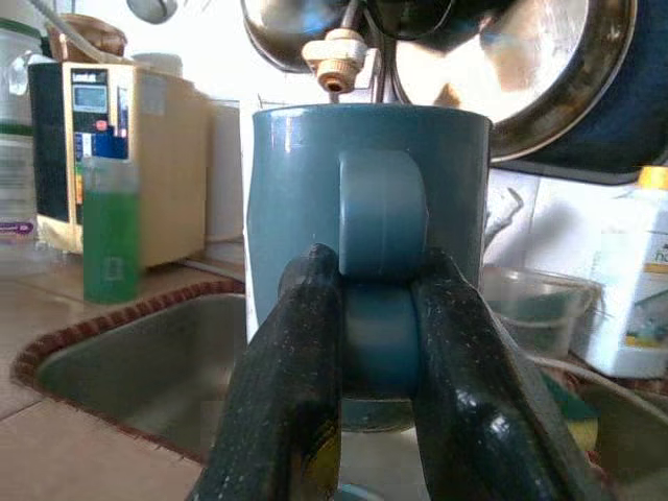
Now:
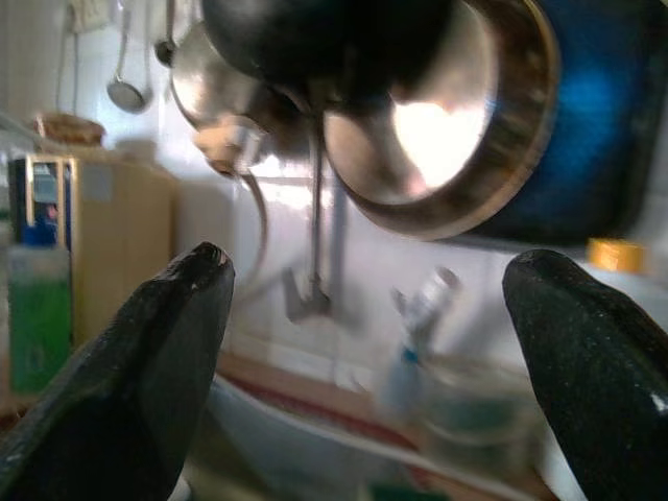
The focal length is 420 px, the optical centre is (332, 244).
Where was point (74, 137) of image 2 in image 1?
[101, 44]
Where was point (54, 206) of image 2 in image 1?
[104, 116]
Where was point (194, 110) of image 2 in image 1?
[261, 22]
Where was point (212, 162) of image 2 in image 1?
[327, 74]
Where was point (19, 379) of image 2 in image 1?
[96, 287]
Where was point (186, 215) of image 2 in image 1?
[220, 136]
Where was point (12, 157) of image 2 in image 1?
[27, 63]
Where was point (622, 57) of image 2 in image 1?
out of view
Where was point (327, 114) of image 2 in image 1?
[401, 42]
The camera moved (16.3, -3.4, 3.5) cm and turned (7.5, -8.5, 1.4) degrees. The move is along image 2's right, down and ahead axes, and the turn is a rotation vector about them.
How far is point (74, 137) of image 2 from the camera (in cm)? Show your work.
Same point in image 1: (101, 44)
Lens distortion: small
Corrected for the turn = (101, 44) rotated by (-7.5, 8.5, -1.4) degrees = (182, 122)
Parallax in x = 182 - 74 = 108 px
Pixels from centre = 182 - 332 = -150 px
Depth = (focal length * move right - pixels from centre * move ahead) / parallax = (420 * 16.3 - (-150) * 3.5) / 108 = (6846 - (-525)) / 108 = 7371 / 108 = 68.2 cm
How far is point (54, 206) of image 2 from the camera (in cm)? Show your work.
Same point in image 1: (104, 116)
Lens distortion: small
Corrected for the turn = (104, 116) rotated by (-7.5, 8.5, -1.4) degrees = (182, 185)
Parallax in x = 182 - 54 = 128 px
Pixels from centre = 182 - 332 = -150 px
Depth = (focal length * move right - pixels from centre * move ahead) / parallax = (420 * 16.3 - (-150) * 3.5) / 128 = (6846 - (-525)) / 128 = 7371 / 128 = 57.6 cm
